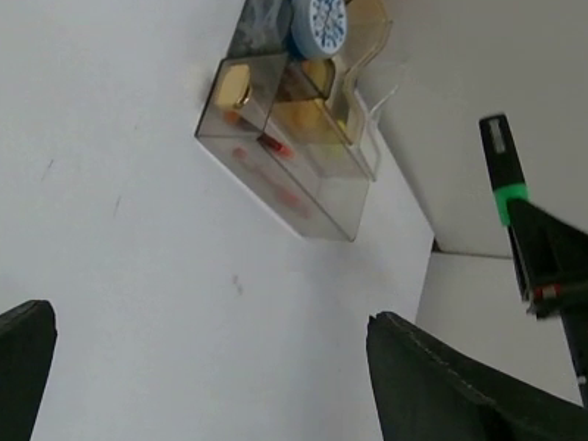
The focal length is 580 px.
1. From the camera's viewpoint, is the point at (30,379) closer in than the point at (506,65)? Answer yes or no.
yes
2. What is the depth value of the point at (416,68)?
Somewhere near 0.715 metres.
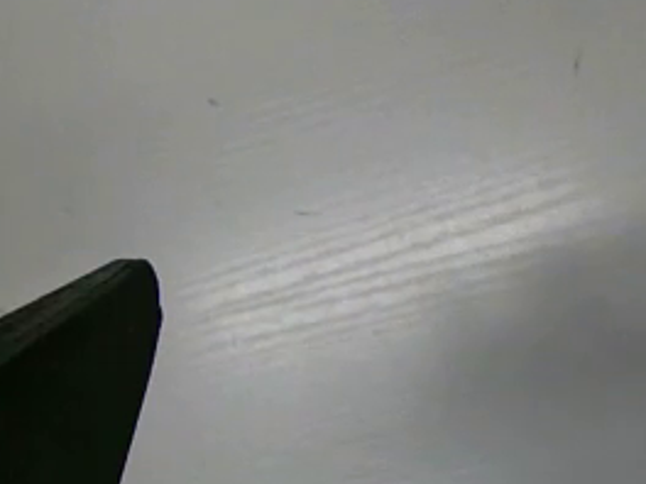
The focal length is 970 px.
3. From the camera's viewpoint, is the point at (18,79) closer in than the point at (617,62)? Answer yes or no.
no
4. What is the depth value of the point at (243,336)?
Somewhere near 0.374 metres.
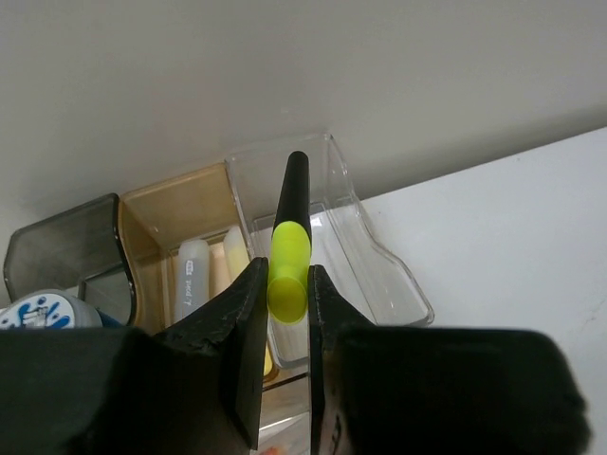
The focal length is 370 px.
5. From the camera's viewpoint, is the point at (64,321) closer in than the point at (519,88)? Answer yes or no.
yes
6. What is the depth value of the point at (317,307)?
Somewhere near 0.097 metres.
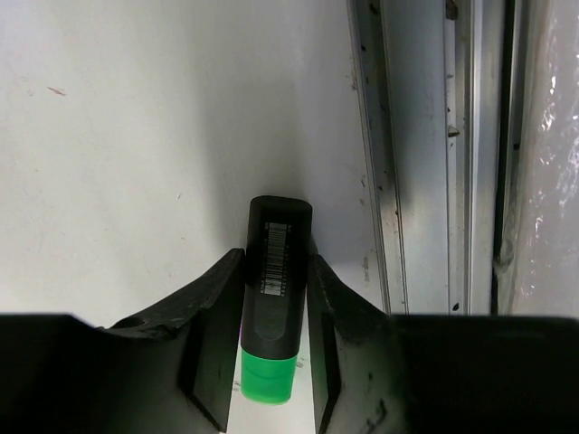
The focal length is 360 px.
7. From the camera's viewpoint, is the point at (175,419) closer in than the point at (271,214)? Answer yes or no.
yes
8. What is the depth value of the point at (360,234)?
Somewhere near 0.145 metres.
